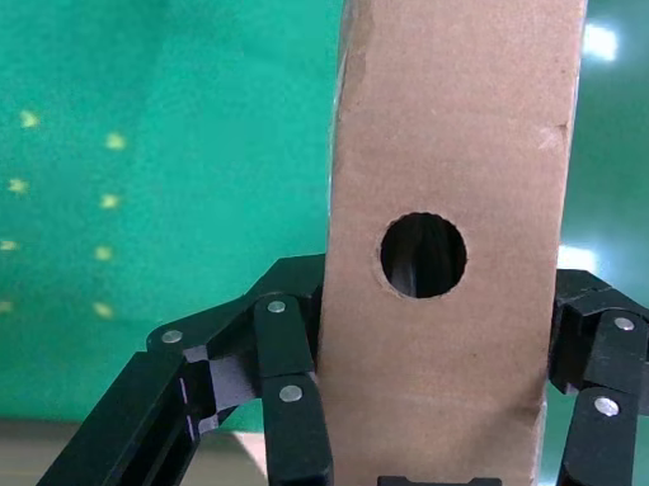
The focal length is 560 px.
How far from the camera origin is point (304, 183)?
53.8 centimetres

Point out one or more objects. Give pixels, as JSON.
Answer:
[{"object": "box", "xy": [460, 107]}]

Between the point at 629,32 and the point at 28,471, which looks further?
the point at 629,32

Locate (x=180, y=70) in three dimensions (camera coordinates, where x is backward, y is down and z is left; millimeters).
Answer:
(-514, -157, 129)

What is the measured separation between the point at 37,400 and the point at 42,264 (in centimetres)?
11.1

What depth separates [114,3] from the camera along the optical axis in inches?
19.71

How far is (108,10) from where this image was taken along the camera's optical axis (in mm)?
499

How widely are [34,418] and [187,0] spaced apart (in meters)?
0.384

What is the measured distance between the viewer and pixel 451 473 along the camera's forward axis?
121 millimetres

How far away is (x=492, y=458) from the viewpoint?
11.9cm

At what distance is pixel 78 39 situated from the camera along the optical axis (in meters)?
0.494

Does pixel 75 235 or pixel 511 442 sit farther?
pixel 75 235

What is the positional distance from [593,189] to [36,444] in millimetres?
607

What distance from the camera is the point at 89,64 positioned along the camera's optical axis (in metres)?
0.495

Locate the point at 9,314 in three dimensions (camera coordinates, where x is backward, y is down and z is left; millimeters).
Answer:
(-475, 57, 253)

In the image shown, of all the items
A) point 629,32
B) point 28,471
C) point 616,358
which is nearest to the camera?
point 616,358

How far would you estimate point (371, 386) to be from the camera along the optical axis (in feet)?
0.398

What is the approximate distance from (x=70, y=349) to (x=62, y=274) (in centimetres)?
6.3
